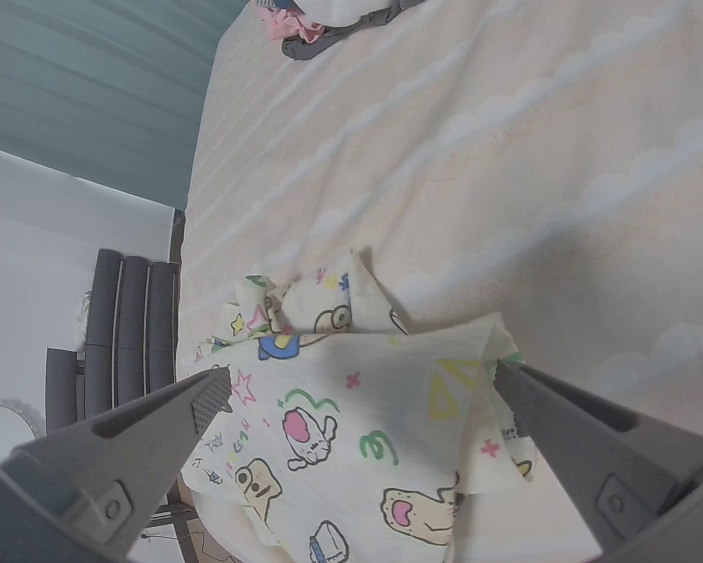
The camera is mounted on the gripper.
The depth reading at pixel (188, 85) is 45 in.
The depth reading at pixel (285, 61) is 14 in.
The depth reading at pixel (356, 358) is 5 in.
